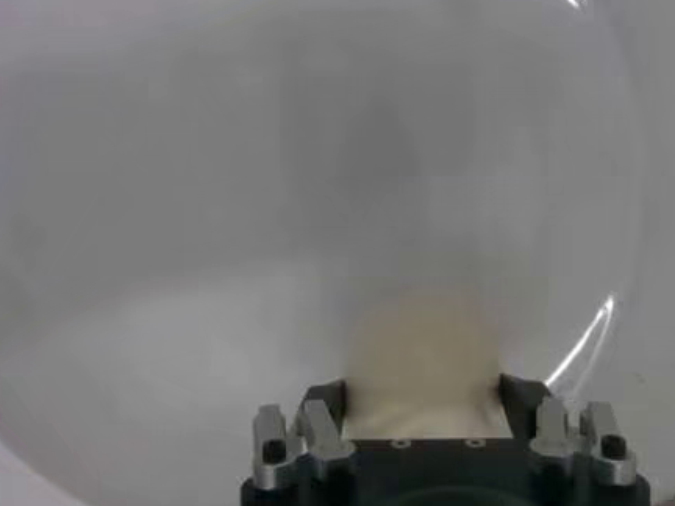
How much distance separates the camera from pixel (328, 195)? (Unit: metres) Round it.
0.24
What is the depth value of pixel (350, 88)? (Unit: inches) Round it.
9
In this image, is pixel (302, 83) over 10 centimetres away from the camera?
Yes
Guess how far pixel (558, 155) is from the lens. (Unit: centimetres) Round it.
25
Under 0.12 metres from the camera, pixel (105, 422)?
No
